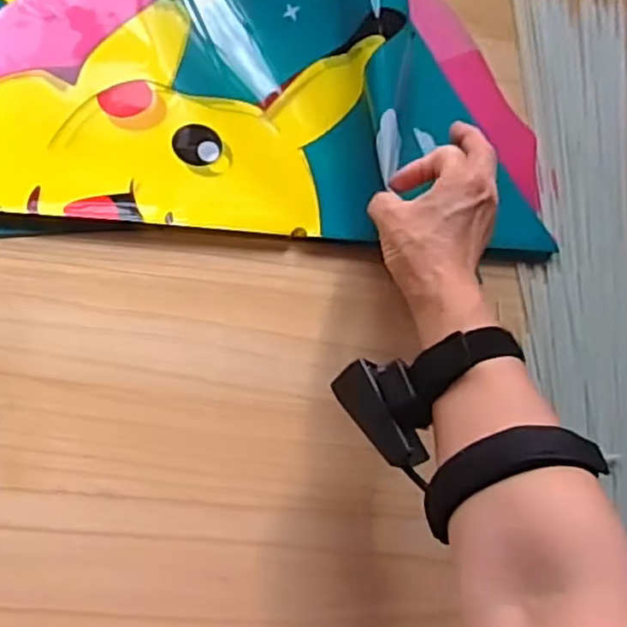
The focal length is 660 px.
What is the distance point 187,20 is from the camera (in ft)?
1.796

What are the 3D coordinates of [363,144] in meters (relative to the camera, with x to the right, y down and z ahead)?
(0.031, -0.123, 0.542)

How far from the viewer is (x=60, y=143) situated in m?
0.487

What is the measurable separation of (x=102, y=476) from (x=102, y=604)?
89 mm

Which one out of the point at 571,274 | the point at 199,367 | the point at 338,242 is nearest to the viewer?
the point at 199,367

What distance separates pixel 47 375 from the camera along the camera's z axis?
44.6 cm

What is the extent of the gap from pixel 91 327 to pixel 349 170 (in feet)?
0.753

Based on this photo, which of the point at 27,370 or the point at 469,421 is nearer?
the point at 469,421

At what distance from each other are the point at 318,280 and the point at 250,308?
58mm

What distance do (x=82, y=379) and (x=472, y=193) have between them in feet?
0.950

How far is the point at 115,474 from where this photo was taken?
0.440 meters

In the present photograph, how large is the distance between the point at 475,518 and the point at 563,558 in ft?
0.149

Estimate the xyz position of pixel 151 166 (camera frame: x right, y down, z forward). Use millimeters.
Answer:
(-125, -108, 502)

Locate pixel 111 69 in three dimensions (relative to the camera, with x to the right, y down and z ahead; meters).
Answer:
(-0.159, -0.183, 0.515)

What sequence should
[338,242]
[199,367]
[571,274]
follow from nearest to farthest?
[199,367] → [338,242] → [571,274]

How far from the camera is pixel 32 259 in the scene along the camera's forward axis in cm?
46.7

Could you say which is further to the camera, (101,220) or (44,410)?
(101,220)

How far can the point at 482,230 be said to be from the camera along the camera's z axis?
468 millimetres

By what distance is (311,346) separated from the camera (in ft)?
1.645

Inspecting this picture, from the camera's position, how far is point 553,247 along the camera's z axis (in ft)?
1.915

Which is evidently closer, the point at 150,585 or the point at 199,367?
the point at 150,585

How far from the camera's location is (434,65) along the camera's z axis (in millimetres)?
603

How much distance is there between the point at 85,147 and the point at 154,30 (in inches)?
4.34
